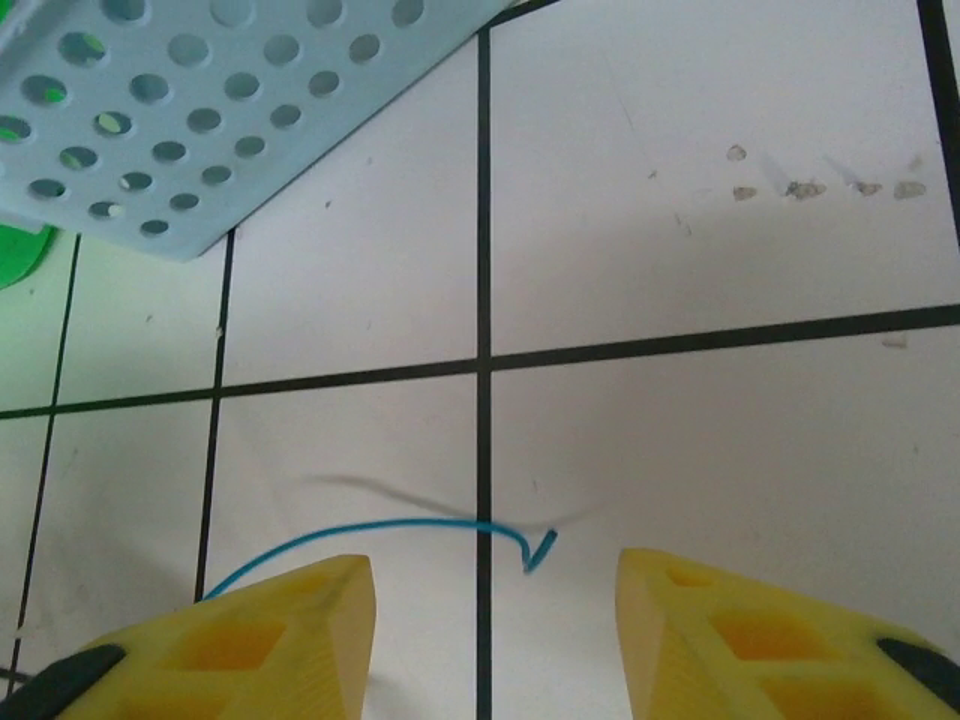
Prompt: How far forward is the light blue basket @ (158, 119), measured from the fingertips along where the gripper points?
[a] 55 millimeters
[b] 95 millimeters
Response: b

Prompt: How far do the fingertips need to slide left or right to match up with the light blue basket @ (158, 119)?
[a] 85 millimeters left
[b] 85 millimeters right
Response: a

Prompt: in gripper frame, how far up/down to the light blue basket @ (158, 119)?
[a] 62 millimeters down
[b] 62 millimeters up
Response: b

